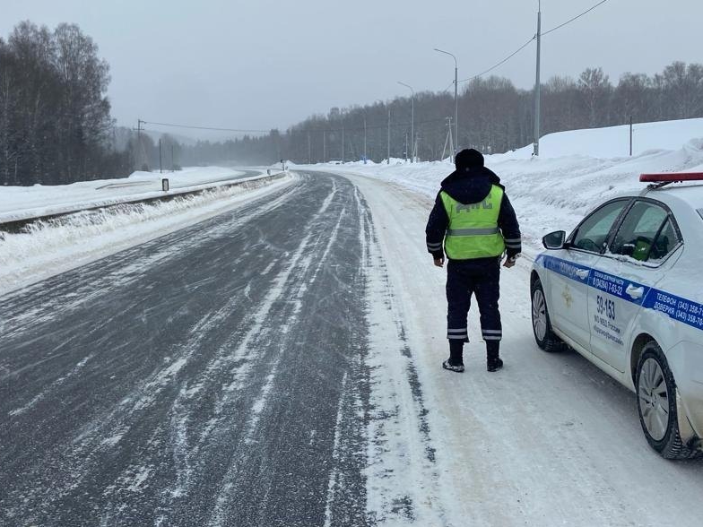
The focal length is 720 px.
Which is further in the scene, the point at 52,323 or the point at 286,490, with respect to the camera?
the point at 52,323

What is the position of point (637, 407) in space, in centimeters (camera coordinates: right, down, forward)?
(190, 95, 475)

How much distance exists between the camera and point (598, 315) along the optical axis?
16.6ft

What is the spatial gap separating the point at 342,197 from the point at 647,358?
26.5 metres

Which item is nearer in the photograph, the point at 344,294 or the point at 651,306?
the point at 651,306

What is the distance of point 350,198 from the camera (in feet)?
97.4

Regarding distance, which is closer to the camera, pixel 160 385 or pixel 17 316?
pixel 160 385

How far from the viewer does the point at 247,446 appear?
14.4 feet

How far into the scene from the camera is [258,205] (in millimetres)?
26471

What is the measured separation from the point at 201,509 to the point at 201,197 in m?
24.0

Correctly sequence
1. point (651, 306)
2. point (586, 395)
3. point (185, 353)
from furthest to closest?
point (185, 353) → point (586, 395) → point (651, 306)

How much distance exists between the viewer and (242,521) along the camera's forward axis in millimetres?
3505

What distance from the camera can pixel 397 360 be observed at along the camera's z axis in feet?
20.2

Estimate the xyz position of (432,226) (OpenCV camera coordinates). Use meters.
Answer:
(0.67, -0.31, 5.85)

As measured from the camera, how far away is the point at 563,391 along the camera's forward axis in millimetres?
5313

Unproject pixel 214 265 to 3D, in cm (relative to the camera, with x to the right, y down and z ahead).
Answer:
(-220, 3, 1168)

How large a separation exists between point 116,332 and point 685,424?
214 inches

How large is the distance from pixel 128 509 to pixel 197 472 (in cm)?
48

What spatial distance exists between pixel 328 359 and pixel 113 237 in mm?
10906

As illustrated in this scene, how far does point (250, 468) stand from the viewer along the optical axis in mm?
4095

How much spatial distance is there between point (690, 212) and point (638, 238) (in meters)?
0.52

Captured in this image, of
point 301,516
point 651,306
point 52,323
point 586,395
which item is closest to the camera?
point 301,516

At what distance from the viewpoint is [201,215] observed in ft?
73.6
